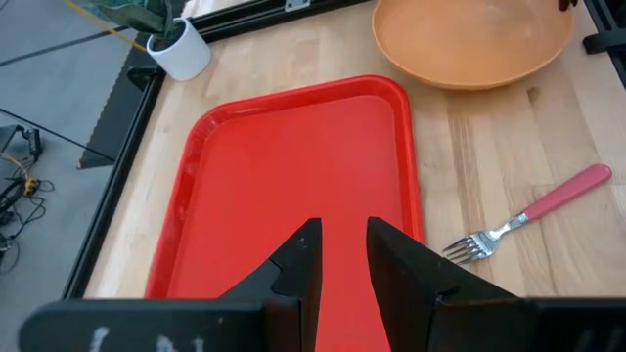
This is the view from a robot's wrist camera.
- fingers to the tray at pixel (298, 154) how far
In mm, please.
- 355 mm
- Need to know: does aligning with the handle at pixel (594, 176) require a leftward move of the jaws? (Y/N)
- N
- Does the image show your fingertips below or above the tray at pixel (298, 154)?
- below
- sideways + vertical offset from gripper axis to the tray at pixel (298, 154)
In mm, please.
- 36 mm to the left and 68 mm down
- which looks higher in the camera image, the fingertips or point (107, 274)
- the fingertips
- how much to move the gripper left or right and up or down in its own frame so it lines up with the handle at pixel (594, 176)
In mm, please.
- 270 mm to the right and 50 mm down
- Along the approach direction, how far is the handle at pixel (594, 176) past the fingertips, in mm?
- 202 mm
